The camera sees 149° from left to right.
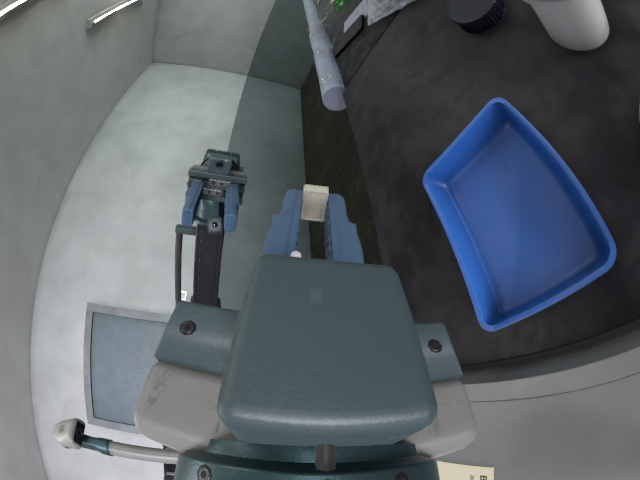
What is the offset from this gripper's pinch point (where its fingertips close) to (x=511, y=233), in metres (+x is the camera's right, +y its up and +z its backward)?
(0.187, -0.019, -0.019)

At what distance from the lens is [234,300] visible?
6.647 ft

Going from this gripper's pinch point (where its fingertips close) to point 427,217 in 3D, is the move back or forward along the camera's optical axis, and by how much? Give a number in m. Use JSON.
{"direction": "forward", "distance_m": 0.128}

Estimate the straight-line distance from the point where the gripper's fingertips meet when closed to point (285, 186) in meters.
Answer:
2.730

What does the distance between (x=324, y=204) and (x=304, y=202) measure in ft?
0.043

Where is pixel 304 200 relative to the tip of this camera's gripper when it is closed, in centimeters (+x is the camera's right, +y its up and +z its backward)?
(-0.6, 0.0, 1.0)

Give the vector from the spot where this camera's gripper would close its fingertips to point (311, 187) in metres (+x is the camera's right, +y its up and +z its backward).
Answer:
(-0.001, 0.009, 0.010)

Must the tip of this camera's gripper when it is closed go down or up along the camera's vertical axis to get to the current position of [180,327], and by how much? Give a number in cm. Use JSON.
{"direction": "down", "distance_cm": 4.8}

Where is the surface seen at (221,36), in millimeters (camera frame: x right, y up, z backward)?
(-1541, 3183, -2707)

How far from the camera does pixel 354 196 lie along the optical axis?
190.6 centimetres

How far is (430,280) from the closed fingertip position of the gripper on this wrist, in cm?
19.4

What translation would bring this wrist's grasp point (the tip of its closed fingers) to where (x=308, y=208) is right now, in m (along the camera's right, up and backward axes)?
(-0.004, -0.005, 0.006)

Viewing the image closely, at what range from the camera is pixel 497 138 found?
19.9 cm

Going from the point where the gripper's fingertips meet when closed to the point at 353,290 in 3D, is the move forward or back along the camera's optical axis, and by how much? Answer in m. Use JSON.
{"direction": "back", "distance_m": 0.122}

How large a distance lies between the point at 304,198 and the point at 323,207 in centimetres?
1.4

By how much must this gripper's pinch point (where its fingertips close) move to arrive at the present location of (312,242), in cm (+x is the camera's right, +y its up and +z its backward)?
(-7.4, -5.1, -239.4)

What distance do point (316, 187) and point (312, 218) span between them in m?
0.021

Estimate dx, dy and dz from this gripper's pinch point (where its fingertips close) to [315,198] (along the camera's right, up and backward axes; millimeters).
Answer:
(1, 1, 10)

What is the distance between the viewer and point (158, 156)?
2.226m

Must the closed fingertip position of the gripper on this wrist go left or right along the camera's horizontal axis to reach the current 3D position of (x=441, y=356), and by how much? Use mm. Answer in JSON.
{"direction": "right", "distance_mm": 38}
